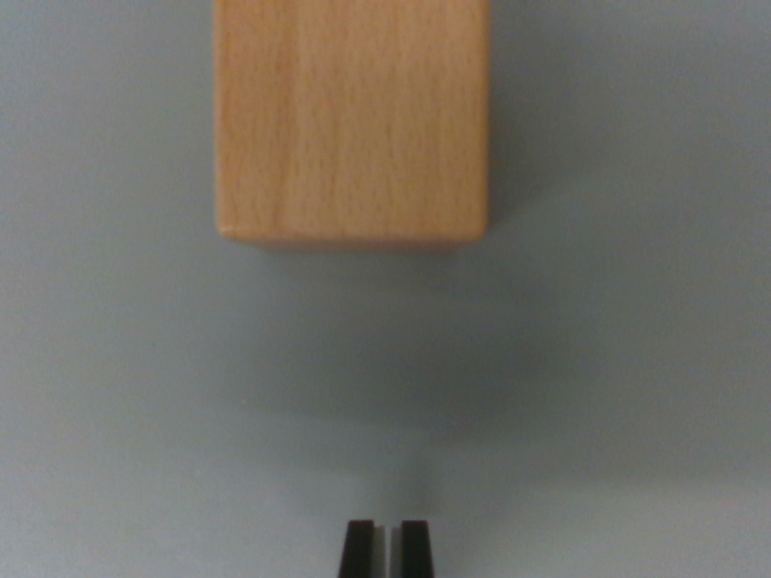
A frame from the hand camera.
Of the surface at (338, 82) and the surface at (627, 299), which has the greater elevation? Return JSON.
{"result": "surface at (338, 82)"}
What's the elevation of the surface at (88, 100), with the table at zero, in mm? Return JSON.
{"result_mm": 0}
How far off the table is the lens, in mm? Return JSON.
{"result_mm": 162}
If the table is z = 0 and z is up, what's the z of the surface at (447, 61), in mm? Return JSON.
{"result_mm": 44}
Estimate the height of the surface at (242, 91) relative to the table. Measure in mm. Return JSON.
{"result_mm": 44}
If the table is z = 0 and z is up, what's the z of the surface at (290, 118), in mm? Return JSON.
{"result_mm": 44}
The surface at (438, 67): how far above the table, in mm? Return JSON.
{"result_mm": 44}
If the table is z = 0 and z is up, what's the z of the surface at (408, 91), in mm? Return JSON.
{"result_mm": 44}
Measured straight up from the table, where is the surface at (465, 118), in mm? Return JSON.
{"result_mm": 44}
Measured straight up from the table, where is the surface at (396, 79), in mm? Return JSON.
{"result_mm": 44}
